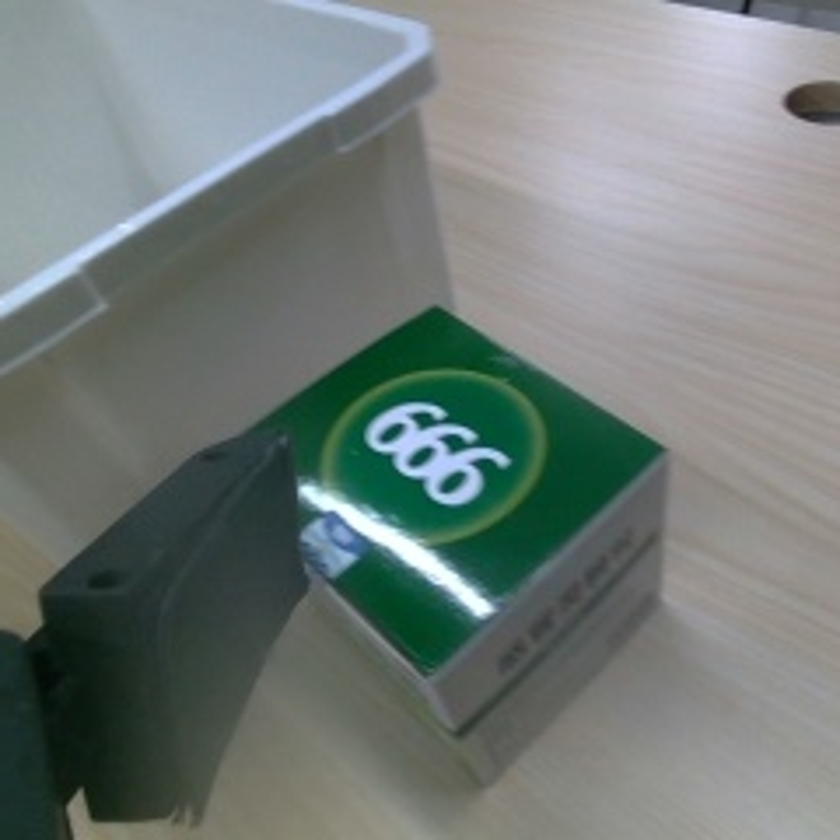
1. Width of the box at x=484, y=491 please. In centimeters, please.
It's about 7.5 cm across.
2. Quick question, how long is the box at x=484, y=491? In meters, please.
Around 0.107 m long.
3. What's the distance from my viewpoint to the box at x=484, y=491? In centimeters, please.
Its depth is about 17.3 cm.
